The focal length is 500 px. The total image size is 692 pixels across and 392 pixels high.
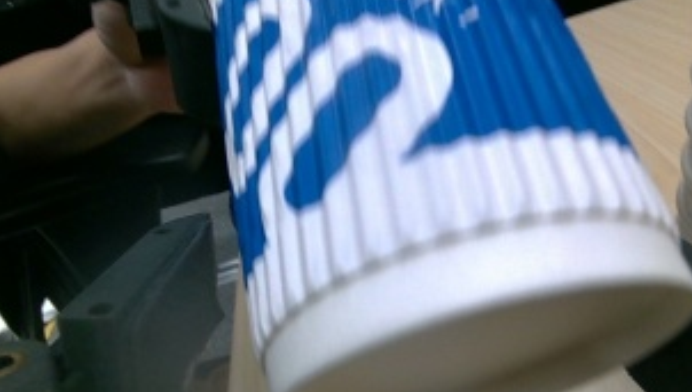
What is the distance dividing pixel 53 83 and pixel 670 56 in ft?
1.467

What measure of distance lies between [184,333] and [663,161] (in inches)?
11.56

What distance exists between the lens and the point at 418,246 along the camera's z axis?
64mm

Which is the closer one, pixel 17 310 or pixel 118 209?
pixel 118 209

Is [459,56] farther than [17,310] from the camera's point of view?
No

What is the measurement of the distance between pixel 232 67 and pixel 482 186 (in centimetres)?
5.8

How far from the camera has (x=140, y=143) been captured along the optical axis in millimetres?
369

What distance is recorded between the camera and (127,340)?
0.065 meters

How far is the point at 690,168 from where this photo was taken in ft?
0.483

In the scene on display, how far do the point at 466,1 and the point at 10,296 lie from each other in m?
1.006

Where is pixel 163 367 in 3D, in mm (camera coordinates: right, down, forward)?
(-27, 26, 74)

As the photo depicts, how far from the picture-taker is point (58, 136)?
34.6cm

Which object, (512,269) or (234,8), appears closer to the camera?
(512,269)

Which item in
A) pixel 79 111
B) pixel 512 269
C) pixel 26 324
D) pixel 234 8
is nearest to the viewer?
pixel 512 269

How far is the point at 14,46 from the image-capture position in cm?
108.6

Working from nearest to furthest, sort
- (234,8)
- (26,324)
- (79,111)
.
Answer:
1. (234,8)
2. (79,111)
3. (26,324)

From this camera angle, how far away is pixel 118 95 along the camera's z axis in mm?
322

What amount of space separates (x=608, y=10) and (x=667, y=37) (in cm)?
10.2

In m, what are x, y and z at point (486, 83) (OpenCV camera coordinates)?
(0.021, -0.017, 0.075)

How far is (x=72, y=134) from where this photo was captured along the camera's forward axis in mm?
346

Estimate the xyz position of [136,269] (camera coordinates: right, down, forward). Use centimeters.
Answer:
(-3.2, 1.1, 7.7)

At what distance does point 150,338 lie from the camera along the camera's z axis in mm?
70

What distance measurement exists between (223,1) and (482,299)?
0.280 feet
